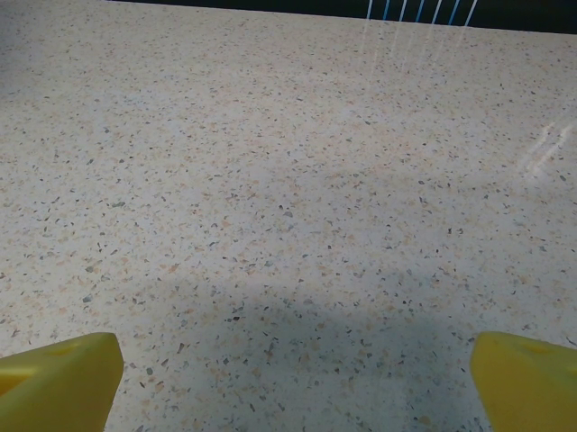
1. What's the range from the camera to the spot at pixel 339,242? [millimeters] No need to be exact. Leave out the unit.
199
2. I want to know how far the spot at pixel 391,362 is from the camera. [millimeters] No need to be exact. Leave out the unit.
159
3. Kindly provide the distance between the spot at pixel 339,242 and the spot at pixel 558,130. [millimeters] No need to be exact. Leave out the unit.
211
4. Who's farther from the camera here, the spot at pixel 215,178 or the spot at pixel 444,375?
spot at pixel 215,178
5. Tell me by how much the spot at pixel 558,130 is farther from the camera than the spot at pixel 480,300. [millimeters] No need to be exact. Leave out the unit.
91
6. Determine whether the spot at pixel 418,355 is positioned at a distance of less than 200 mm from the camera. Return a boolean.
True
7. Next, the distance between the spot at pixel 418,355 and the spot at pixel 444,375. [millimeters] No need to be exact. Leave out the unit.
13
